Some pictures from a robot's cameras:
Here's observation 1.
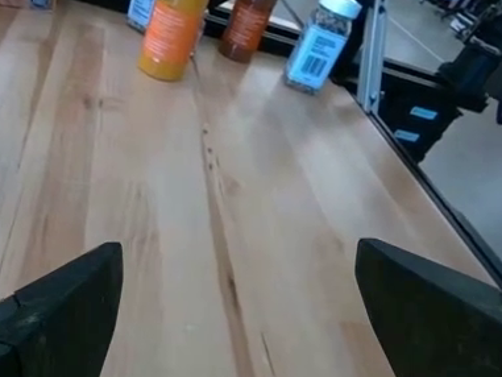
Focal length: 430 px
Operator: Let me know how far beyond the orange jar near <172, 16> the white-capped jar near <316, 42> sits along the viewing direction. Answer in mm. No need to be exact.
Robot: About 107 mm further away.
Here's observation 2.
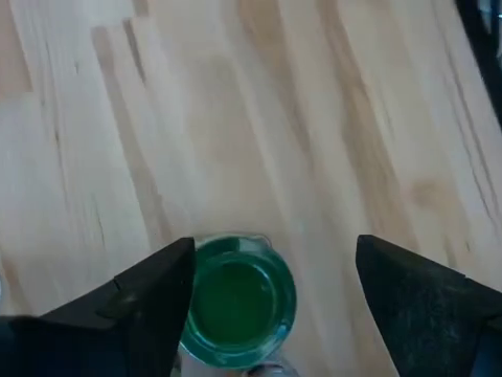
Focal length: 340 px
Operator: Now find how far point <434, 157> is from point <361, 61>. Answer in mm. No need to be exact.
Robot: My estimate is 90 mm.
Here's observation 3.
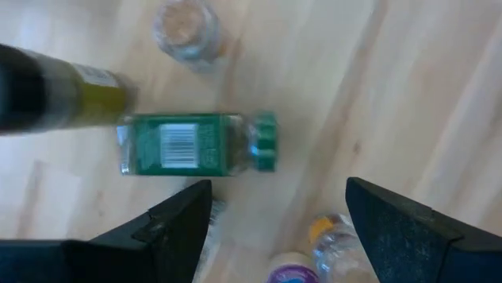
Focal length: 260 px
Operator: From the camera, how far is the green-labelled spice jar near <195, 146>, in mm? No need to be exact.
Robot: Roughly 172 mm.
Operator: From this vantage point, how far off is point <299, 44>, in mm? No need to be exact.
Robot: Looks like 198 mm.
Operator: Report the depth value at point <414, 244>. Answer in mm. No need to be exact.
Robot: Maybe 65 mm.
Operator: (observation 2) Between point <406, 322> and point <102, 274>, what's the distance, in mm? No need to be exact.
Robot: About 185 mm.
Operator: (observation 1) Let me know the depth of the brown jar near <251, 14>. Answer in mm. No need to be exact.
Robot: It's roughly 483 mm from the lens.
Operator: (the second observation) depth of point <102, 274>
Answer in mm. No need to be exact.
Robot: About 209 mm from the camera.
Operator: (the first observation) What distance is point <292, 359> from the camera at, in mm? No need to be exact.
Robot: Roughly 228 mm.
